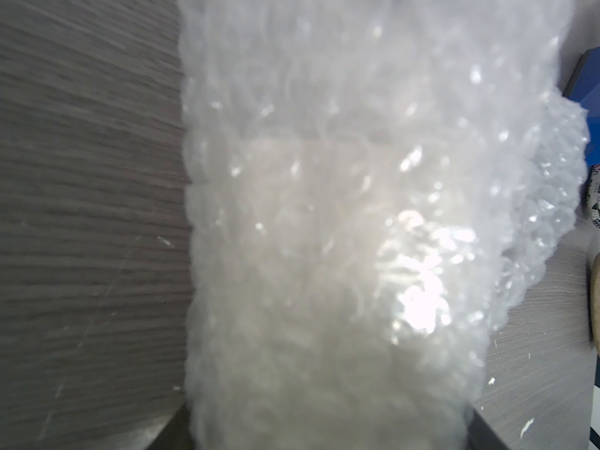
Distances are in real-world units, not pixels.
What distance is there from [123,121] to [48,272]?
45mm

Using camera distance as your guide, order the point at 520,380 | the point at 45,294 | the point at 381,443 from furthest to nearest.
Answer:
the point at 520,380 → the point at 45,294 → the point at 381,443

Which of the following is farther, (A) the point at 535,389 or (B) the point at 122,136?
(A) the point at 535,389

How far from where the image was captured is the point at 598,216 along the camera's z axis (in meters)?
0.34

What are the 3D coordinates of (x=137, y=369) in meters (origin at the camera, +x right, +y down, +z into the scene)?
(-0.053, 0.044, 0.094)

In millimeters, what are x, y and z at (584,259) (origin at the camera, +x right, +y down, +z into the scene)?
(409, 46, 374)

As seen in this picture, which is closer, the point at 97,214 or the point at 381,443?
the point at 381,443

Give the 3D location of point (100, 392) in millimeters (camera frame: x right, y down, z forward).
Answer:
(-61, 48, 90)

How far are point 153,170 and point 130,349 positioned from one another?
0.05 m

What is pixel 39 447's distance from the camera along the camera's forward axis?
3.28 inches

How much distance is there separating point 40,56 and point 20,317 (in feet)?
0.21

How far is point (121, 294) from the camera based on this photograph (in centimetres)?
9.0

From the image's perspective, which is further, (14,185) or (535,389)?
(535,389)

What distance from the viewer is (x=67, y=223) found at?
8.2cm

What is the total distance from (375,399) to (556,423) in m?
0.46

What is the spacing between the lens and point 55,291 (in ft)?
0.27

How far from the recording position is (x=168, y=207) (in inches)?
3.71

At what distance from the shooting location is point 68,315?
8.4 cm

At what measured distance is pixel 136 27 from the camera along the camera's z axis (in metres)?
0.09

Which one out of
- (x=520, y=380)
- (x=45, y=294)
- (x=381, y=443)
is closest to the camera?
(x=381, y=443)

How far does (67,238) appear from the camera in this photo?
83 millimetres

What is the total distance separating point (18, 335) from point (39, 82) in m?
0.06
